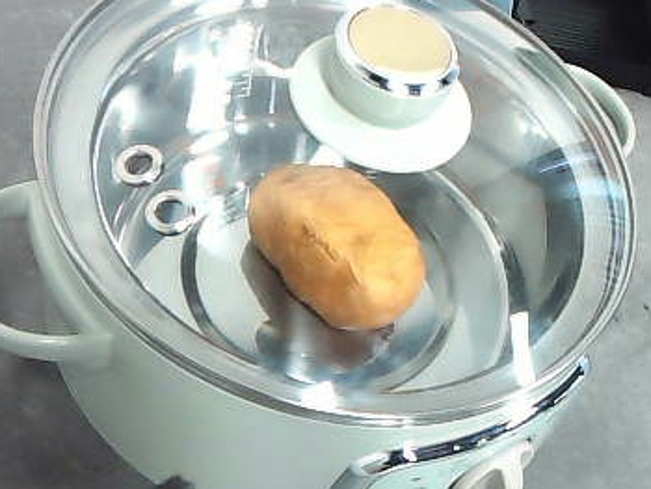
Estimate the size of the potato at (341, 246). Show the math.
Physical size ~ 8.9 cm
Opposite edges: (270, 175), (404, 309)
Size in the image = sqrt((404 - 270)**2 + (309 - 175)**2) = 190 px
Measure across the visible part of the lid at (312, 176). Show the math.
Physical size ~ 23.8 cm
Opposite edges: (49, 71), (618, 298)
Size in the image = sqrt((618 - 49)**2 + (298 - 71)**2) = 613 px
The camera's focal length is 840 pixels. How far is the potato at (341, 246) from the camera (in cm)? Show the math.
Depth = focal length * physical size / size in the image = 840 * 8.9 / 190 = 39.3 cm
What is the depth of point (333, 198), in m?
0.379
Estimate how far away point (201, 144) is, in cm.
41.3
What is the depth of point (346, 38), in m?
0.301
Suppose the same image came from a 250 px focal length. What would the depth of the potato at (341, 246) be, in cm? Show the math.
Depth = focal length * physical size / size in the image = 250 * 8.9 / 190 = 11.7 cm
